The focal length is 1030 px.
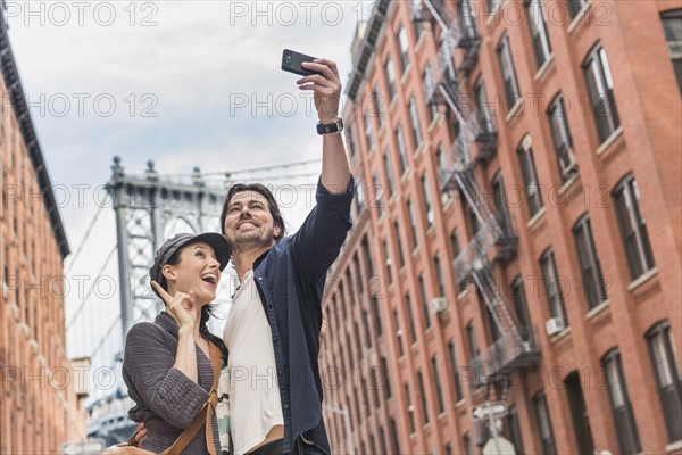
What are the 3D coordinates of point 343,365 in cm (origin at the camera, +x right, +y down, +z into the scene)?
(18, 886, 6631)

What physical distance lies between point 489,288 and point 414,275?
11198 mm

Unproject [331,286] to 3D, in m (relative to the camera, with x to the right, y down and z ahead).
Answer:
(-0.66, 4.01, 70.75)

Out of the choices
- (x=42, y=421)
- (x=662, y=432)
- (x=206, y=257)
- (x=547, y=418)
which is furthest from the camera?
(x=42, y=421)

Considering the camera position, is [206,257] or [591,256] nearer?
[206,257]

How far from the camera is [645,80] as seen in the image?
25.7 m

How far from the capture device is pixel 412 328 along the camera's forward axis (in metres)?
50.2

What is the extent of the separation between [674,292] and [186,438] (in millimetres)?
21750

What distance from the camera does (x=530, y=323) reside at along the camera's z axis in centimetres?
3428

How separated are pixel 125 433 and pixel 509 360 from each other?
49.2m

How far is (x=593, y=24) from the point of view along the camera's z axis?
27703 millimetres

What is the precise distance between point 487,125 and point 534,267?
19.7ft

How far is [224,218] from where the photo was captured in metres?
4.87

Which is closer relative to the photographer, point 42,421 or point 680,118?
point 680,118

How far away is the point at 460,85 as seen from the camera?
39.8 m

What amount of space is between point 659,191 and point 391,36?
27.5m

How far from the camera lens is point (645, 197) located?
25.3 meters

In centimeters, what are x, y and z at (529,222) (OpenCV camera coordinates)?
(611, -17, 3356)

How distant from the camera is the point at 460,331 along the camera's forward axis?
136 ft

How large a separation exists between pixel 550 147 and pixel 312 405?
28.2m

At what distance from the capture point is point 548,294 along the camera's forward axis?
3262 centimetres

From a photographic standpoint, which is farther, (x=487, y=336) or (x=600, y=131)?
(x=487, y=336)

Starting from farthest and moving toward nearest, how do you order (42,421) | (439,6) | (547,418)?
1. (42,421)
2. (439,6)
3. (547,418)
